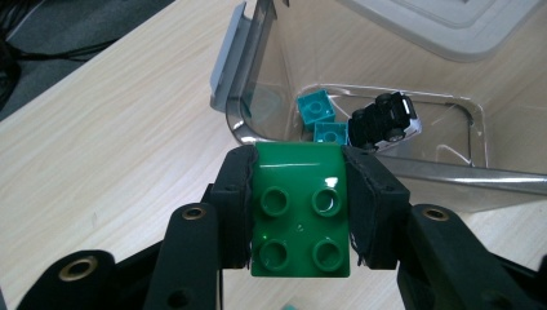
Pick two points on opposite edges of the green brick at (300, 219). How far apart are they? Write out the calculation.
True span ≈ 4.6 cm
Endpoints: (300, 144), (300, 277)
Span in the image = 277 - 144 = 133 px
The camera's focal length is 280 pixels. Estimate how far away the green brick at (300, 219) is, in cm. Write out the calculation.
Distance = focal length × true span / span in the image = 280 × 4.6 / 133 = 9.7 cm
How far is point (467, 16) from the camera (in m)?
0.326
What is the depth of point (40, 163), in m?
0.342
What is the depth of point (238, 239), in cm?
7.9
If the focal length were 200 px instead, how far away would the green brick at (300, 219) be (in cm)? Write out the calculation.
Distance = focal length × true span / span in the image = 200 × 4.6 / 133 = 6.9 cm
